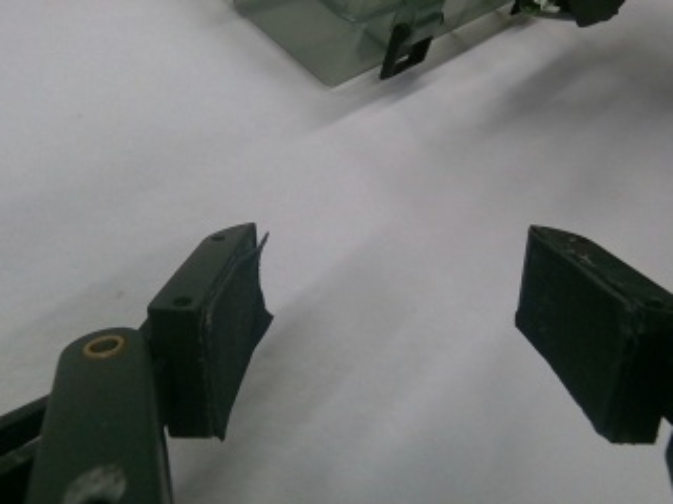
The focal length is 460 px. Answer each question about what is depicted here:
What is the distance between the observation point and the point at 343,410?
12.5cm

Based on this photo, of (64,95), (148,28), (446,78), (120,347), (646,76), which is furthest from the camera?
(646,76)

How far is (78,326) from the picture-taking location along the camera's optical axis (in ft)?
0.389

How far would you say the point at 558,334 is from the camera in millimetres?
84

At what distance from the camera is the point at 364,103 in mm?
190

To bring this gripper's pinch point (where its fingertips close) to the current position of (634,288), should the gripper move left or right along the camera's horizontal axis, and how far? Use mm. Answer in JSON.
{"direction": "right", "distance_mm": 34}

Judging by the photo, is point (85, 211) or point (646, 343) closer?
point (646, 343)

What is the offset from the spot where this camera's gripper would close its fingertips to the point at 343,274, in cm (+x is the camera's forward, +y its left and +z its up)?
(3.5, 1.0, -0.5)

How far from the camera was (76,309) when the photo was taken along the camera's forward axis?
0.120 metres

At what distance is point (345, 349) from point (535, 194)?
0.368ft

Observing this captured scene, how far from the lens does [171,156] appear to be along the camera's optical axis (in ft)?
0.500

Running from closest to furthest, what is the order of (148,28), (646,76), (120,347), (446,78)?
(120,347), (148,28), (446,78), (646,76)

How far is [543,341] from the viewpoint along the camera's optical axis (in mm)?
89

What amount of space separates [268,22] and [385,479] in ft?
0.573

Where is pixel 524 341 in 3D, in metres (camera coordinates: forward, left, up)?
(0.152, -0.063, -0.030)

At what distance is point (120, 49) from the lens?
17.1 cm

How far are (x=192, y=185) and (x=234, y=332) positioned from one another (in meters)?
0.082

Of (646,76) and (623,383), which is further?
(646,76)

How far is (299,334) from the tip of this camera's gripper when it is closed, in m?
0.038

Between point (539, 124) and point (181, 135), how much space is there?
163mm

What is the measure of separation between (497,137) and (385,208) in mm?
75

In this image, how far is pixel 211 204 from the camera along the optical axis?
14.7cm

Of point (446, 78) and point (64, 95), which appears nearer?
point (64, 95)

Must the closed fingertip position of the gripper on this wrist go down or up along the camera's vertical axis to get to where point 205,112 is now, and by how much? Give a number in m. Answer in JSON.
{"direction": "up", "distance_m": 0.053}

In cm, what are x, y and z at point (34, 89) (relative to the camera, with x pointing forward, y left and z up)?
(15.2, 10.0, 5.4)

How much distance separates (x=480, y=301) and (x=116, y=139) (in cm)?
13.3

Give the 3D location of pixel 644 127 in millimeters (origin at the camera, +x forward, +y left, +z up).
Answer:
(241, -166, 68)
